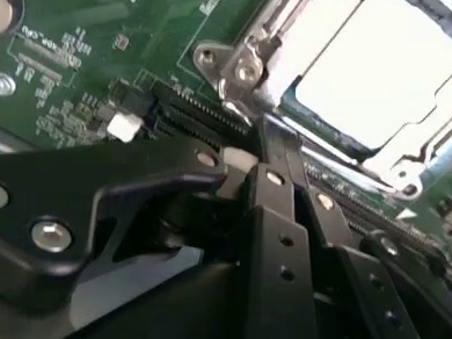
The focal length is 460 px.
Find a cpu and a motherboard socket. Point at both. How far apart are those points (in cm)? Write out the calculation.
Cpu: at (385, 57), depth ≈ 14.5 cm
Motherboard socket: at (263, 34), depth ≈ 14.3 cm
Gap across the image ≈ 3.9 cm
Depth gap = 14.5 - 14.3 = 0.2 cm
Distance = sqrt(gap across the image^2 + depth gap^2) = sqrt(3.9^2 + 0.2^2) = 3.9 cm
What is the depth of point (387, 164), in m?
0.169
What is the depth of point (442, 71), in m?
0.149
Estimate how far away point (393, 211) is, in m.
0.188
